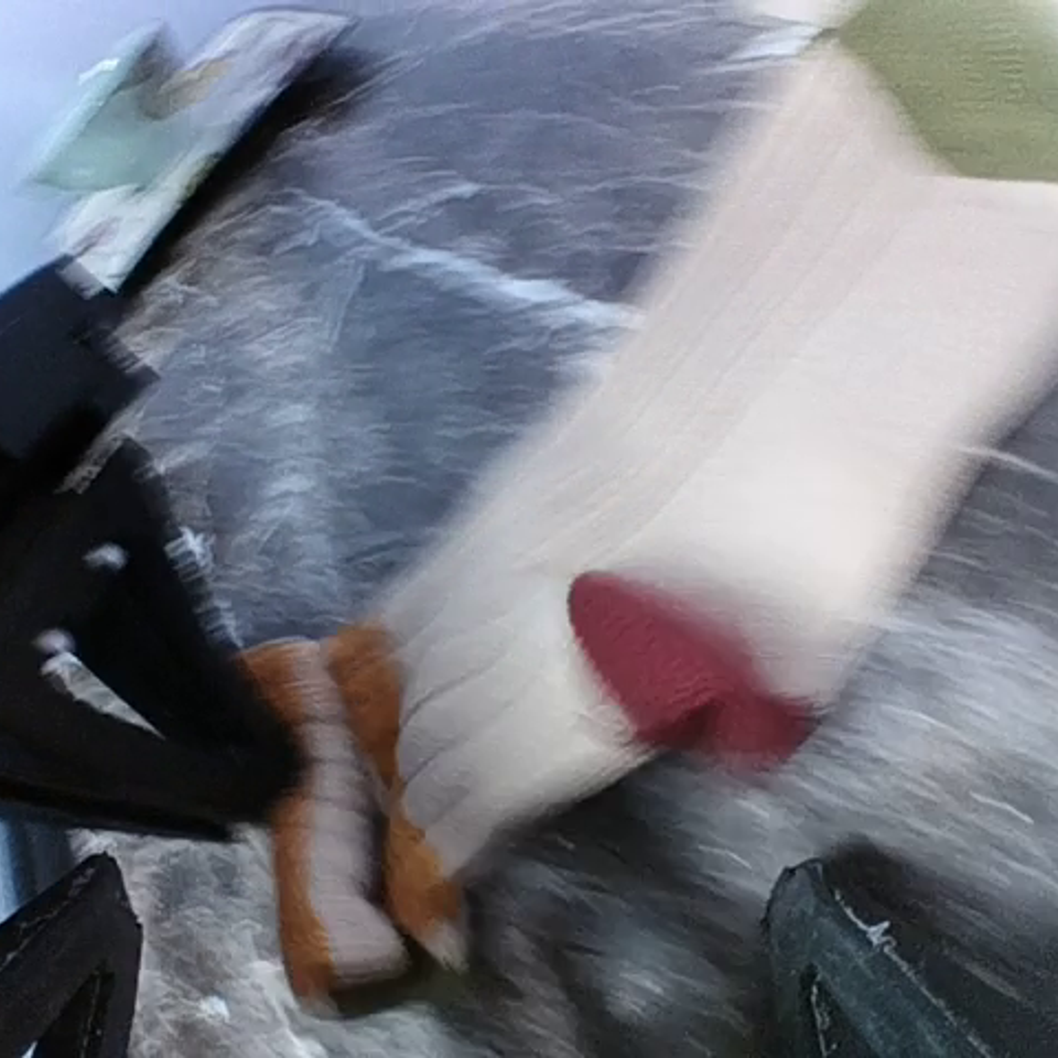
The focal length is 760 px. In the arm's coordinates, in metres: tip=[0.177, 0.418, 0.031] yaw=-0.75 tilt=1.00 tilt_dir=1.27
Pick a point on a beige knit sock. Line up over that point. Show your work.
Beige knit sock: at (871, 307)
Where the gripper would land: (561, 898)
Error right in the picture ~ 0.070 m
Error up in the picture ~ 0.097 m
Picture right, in the arm's axes = (cos(yaw), sin(yaw)) = (cos(-0.75), sin(-0.75)) = (0.732, -0.682)
Picture up, in the arm's axes = (-sin(yaw), cos(yaw)) = (0.682, 0.732)
Move = error right * picture right + error up * picture up = 0.070 * (0.732, -0.682) + 0.097 * (0.682, 0.732) = (0.117, 0.023) m
New position = tip + move = (0.177, 0.418) + (0.117, 0.023) = (0.294, 0.441) m
Distance to move = sqrt(0.117**2 + 0.023**2) = 0.119 m
Lined up before moving (within 0.02 m)? 0.119 >= 0.02, so no
